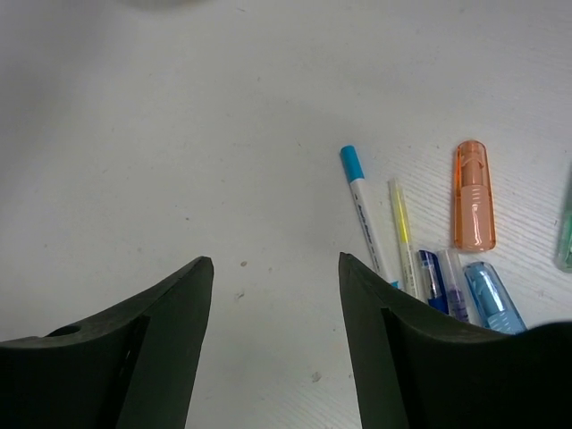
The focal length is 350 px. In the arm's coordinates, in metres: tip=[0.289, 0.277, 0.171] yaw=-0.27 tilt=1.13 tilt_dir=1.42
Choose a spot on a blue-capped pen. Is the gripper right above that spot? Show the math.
Blue-capped pen: at (362, 201)
Going straight down, the gripper lands at: (325, 281)
Gap right in the image ≈ 0.033 m
Gap up in the image ≈ 0.062 m
Image right, in the arm's axes = (cos(yaw), sin(yaw)) = (cos(-0.27), sin(-0.27)) = (0.964, -0.267)
Image up, in the arm's axes = (-sin(yaw), cos(yaw)) = (0.267, 0.964)
Move = gap right * image right + gap up * image up = 0.033 * (0.964, -0.267) + 0.062 * (0.267, 0.964) = (0.048, 0.051) m
Goal = tip + move = (0.289, 0.277) + (0.048, 0.051) = (0.337, 0.328) m
Distance to move = sqrt(0.048^2 + 0.051^2) = 0.070 m
Lined up (within 0.02 m)? 0.070 >= 0.02, so no
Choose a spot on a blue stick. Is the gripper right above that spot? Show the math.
Blue stick: at (493, 299)
Going straight down, the gripper lands at: (325, 281)
Gap right in the image ≈ 0.120 m
Gap up in the image ≈ -0.016 m
Image right, in the arm's axes = (cos(yaw), sin(yaw)) = (cos(-0.27), sin(-0.27)) = (0.964, -0.267)
Image up, in the arm's axes = (-sin(yaw), cos(yaw)) = (0.267, 0.964)
Move = gap right * image right + gap up * image up = 0.120 * (0.964, -0.267) + (-0.016) * (0.267, 0.964) = (0.111, -0.047) m
Goal = tip + move = (0.289, 0.277) + (0.111, -0.047) = (0.400, 0.230) m
Distance to move = sqrt(0.111^2 + (-0.047)^2) = 0.121 m
Lined up (within 0.02 m)? 0.121 >= 0.02, so no
